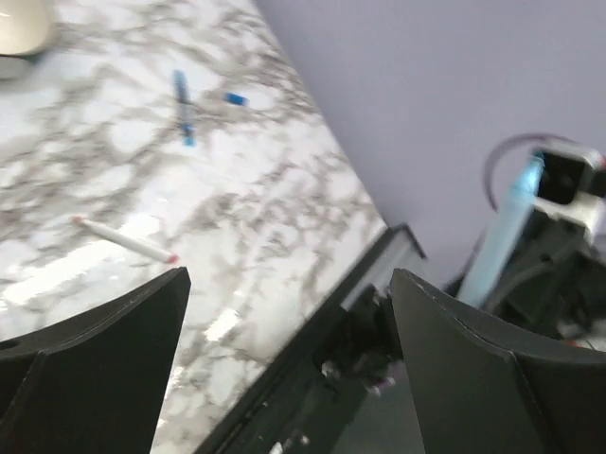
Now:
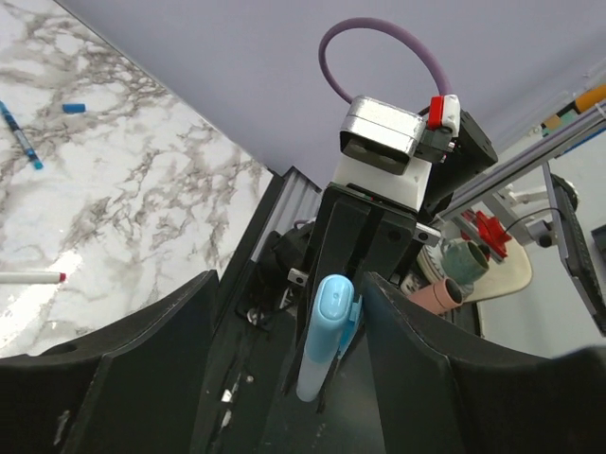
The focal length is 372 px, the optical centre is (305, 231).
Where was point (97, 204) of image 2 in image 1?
[223, 197]
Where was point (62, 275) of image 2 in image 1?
[174, 257]
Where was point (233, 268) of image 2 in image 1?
[321, 309]
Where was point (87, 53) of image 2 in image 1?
[262, 54]
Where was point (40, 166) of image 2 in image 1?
[189, 143]
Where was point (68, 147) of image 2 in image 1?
[218, 133]
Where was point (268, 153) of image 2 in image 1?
[388, 202]
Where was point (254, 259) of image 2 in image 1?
[345, 307]
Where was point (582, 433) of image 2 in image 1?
on the gripper
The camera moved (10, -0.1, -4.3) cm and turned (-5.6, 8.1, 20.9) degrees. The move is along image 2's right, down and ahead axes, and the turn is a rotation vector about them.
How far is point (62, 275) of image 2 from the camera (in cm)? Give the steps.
Match in image 1: (174, 257)
Lens distortion: small
Corrected for the turn = (174, 257) rotated by (5.6, -8.1, -20.9) degrees = (127, 279)
Disparity in x = 127 - 62 = 65 px
Pixels from centre = 127 - 305 = -178 px
Depth = (focal length * move right - pixels from centre * move ahead) / disparity = (372 * 10 - (-178) * (-4.3)) / 65 = (3720 - 765.4) / 65 = 2954.6 / 65 = 45.5 cm
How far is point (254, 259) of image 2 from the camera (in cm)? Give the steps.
Match in image 1: (345, 307)
Lens distortion: small
Corrected for the turn = (345, 307) rotated by (5.6, -8.1, -20.9) degrees = (311, 261)
Disparity in x = 311 - 254 = 57 px
Pixels from centre = 311 - 305 = 6 px
Depth = (focal length * move right - pixels from centre * move ahead) / disparity = (372 * 10 - 6 * (-4.3)) / 57 = (3720 - (-25.8)) / 57 = 3745.8 / 57 = 65.7 cm
